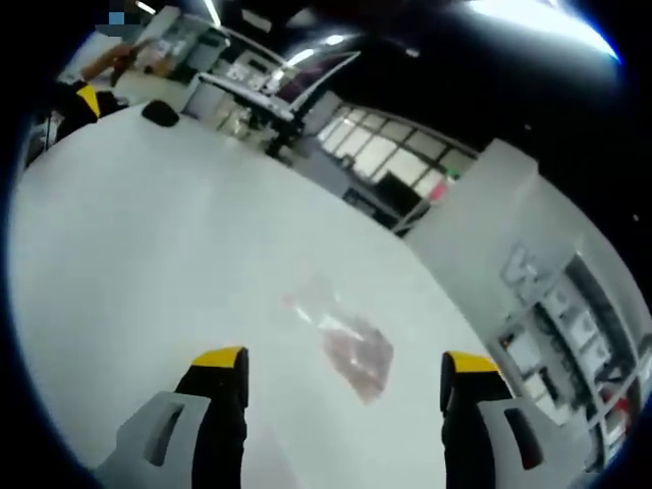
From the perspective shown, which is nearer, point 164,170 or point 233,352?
point 233,352

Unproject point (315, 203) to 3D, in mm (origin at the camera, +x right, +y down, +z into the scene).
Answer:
(-61, -124, 515)

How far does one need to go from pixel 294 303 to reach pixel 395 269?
15.62 inches

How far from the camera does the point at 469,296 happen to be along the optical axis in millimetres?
2114

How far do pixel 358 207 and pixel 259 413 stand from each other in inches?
90.89

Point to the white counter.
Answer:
[132, 245]

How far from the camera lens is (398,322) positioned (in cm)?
33.2

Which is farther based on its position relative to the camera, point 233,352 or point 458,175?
point 458,175

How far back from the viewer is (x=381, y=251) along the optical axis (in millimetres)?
605

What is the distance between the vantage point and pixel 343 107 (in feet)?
16.834

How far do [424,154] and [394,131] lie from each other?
3.386ft

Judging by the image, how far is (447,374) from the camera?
0.282 feet

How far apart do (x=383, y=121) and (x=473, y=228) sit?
358.7 centimetres

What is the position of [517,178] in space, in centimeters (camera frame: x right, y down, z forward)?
(217.7, -92.9, 187.8)

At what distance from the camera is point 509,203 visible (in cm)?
193.7

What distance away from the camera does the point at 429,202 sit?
2.470 meters

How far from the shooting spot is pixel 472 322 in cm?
201.2

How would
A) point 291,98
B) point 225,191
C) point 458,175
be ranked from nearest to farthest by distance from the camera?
1. point 225,191
2. point 291,98
3. point 458,175

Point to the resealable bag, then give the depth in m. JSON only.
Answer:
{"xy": [352, 347], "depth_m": 0.212}
